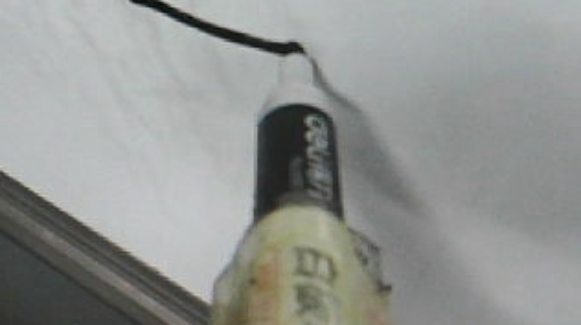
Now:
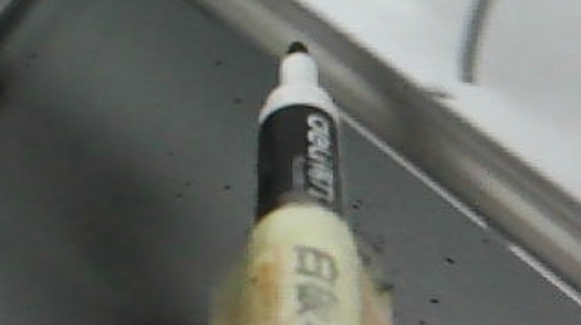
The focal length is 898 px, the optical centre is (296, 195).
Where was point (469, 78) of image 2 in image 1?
hidden
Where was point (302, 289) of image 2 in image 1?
moved
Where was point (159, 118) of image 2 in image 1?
[57, 296]
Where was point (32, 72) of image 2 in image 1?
out of view
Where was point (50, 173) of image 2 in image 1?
out of view
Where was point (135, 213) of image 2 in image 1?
out of view
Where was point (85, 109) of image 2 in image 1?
out of view
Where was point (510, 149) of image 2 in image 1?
out of view
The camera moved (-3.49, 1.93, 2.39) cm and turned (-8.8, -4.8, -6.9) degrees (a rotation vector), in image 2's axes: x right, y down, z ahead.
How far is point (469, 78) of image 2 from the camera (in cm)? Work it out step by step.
Match in image 1: hidden, so can't triangulate
Depth by eye ≈ 20.7 cm
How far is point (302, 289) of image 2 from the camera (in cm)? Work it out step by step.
Match in image 1: it moved, so can't triangulate
Depth by eye ≈ 12.0 cm
